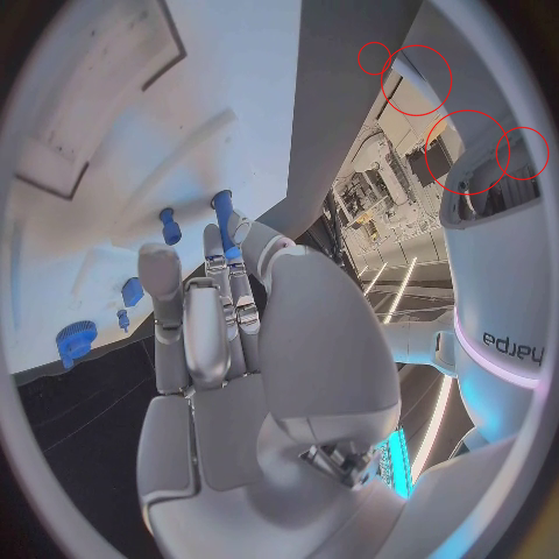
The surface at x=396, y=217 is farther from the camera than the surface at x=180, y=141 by 2582 millimetres.
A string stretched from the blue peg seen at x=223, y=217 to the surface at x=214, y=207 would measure 12 millimetres.
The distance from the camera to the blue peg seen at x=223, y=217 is 126 millimetres.
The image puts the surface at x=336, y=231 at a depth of 641 millimetres.
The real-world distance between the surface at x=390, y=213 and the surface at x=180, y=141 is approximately 3866 millimetres.
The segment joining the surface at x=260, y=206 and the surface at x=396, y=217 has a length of 3717 millimetres.
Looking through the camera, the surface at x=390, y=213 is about 2739 millimetres away.
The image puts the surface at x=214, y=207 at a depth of 128 millimetres.
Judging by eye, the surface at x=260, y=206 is 213 millimetres from the camera.
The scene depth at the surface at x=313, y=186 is 286 millimetres.
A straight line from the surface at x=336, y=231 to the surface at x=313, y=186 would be 405 millimetres long.
